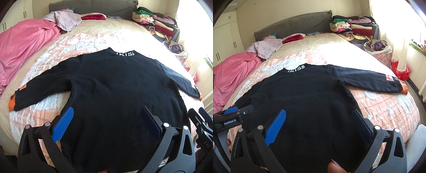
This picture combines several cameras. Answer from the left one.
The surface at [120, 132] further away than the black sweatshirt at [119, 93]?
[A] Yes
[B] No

[B] No

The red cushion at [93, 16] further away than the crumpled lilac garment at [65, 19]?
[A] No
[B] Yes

[B] Yes

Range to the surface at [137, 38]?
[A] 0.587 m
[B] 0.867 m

[A] 0.587 m

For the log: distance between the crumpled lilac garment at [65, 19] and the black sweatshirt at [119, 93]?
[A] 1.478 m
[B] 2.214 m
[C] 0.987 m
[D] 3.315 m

[C] 0.987 m

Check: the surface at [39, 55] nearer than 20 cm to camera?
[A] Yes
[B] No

[B] No

